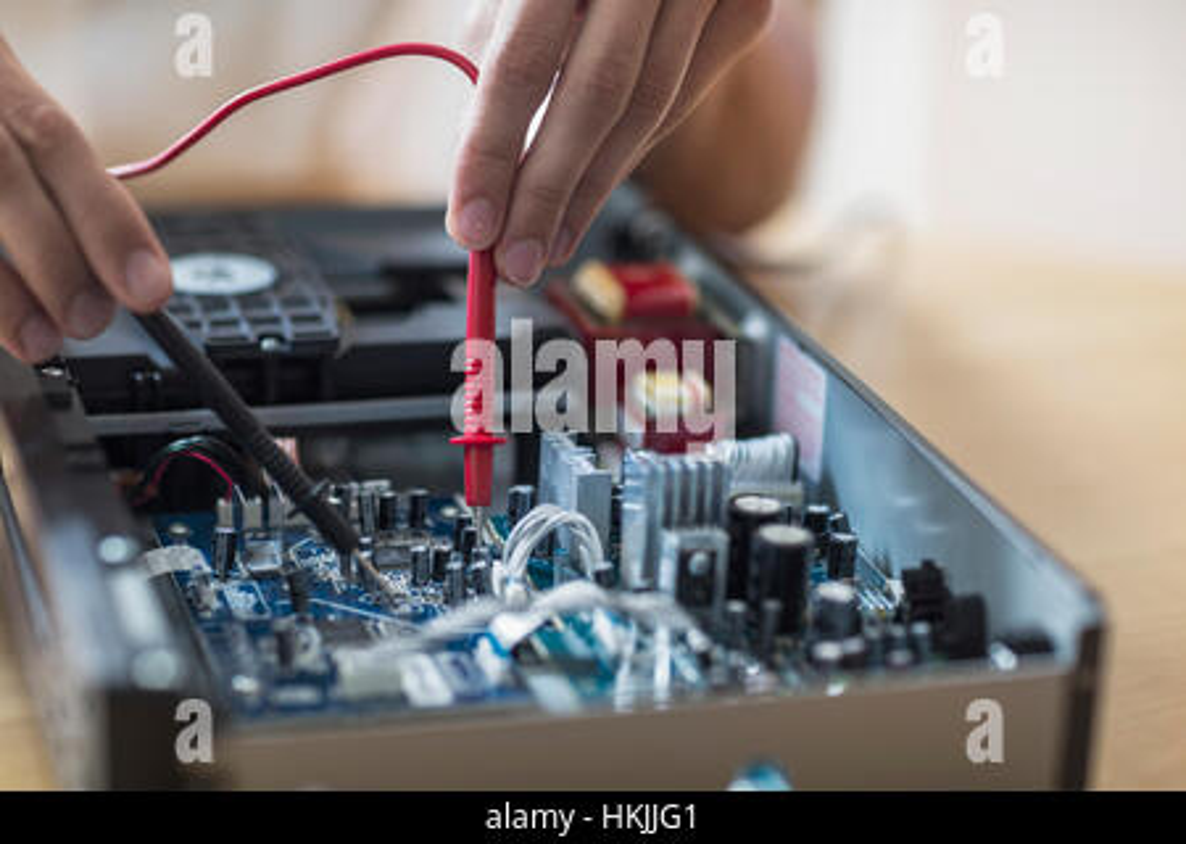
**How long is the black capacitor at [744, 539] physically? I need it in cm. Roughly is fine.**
3cm.

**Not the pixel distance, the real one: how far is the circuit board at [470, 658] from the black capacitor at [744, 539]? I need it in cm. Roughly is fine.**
9cm.

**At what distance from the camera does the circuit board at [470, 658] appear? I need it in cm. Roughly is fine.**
73cm.

